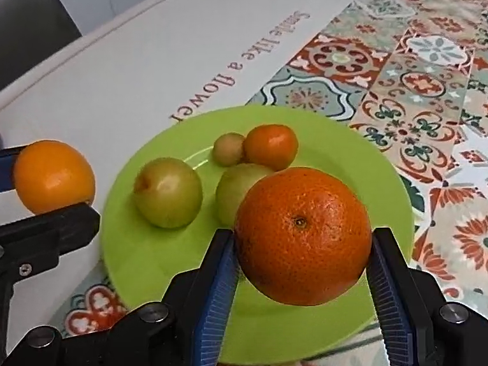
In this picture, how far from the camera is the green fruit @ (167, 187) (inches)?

About 9.5 in.

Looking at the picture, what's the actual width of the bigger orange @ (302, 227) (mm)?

About 38 mm.

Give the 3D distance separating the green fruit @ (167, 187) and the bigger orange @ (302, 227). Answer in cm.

About 16.3 cm.

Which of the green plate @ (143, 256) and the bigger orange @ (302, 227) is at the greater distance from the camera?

The green plate.

